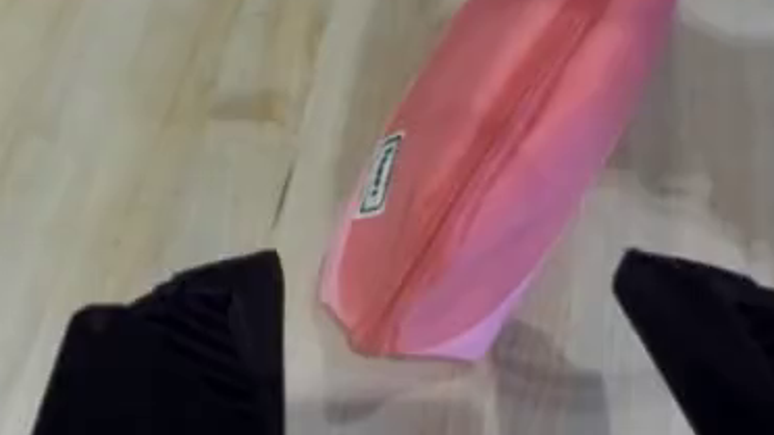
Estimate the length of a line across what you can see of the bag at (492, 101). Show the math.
Actual size ≈ 8.4 cm
Edge pixels: (428, 61), (598, 167)
Size in the image = √((598 - 428)² + (167 - 61)²) = 200 px
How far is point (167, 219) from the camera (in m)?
0.356
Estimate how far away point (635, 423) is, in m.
0.316
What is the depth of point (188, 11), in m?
0.397
